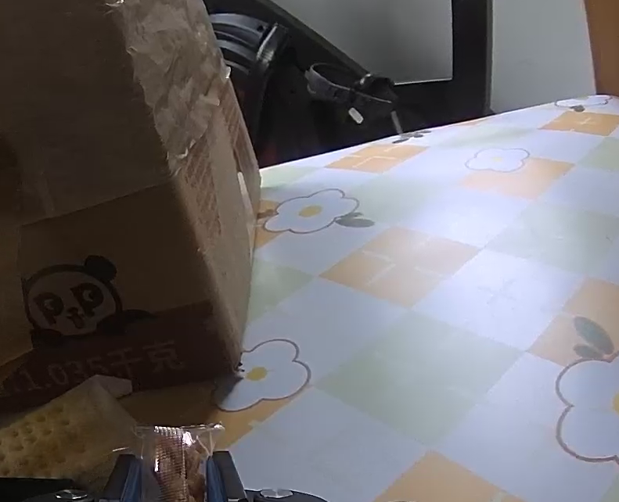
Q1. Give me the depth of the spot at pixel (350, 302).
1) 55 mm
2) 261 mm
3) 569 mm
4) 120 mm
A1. 2

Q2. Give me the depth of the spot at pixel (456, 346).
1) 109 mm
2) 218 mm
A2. 2

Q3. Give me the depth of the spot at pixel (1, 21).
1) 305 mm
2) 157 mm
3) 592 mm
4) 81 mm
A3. 2

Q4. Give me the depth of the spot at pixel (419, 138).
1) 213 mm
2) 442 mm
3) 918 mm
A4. 2

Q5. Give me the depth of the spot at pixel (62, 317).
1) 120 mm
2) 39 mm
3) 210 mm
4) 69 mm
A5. 3

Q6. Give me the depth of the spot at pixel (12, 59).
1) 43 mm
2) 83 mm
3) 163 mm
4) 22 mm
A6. 3

